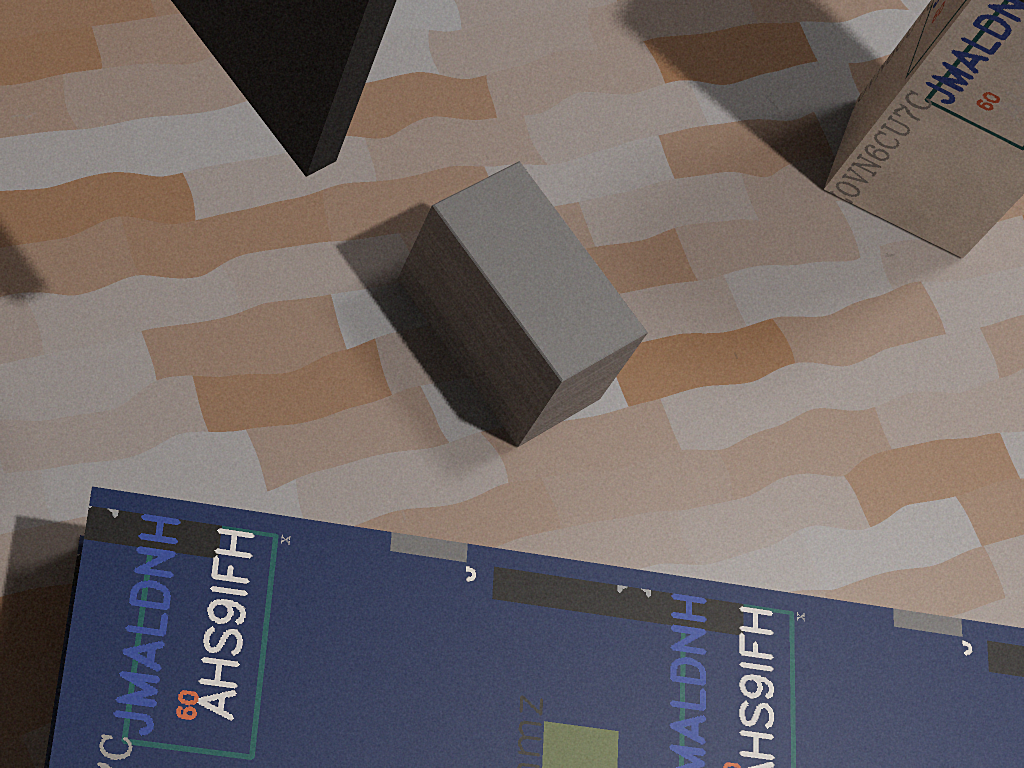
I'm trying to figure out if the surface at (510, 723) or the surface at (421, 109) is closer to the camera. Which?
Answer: surface at (510, 723)
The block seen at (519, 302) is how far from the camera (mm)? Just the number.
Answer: 522
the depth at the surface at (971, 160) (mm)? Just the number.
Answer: 581
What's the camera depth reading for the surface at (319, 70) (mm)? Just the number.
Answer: 413
